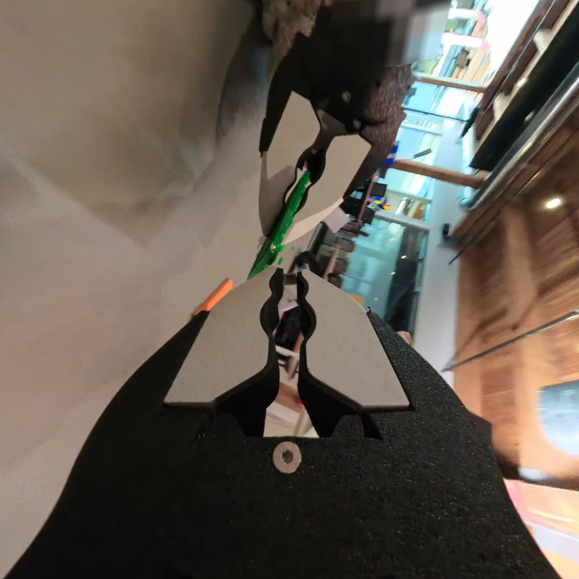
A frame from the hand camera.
The spot at 102,255 — depth? Answer in centimeters. Roughly is fine. Write numbers in words.
Fourteen centimetres

What's the camera's distance to the spot at 407,309? Answer in centimeters. Roughly is fine. Write numbers in words.
Four hundred sixty-four centimetres

The green plate seen at 293,200 is how far from the camera? Answer in centimeters. Roughly is fine. Write numbers in words.
Fifteen centimetres

Tell me if the spot at 548,179 is beyond 260 centimetres from the camera. Yes or no?
Yes

Give me the depth of the spot at 33,126. Answer in centimeters. Roughly is fine. Write numbers in words.
Nine centimetres

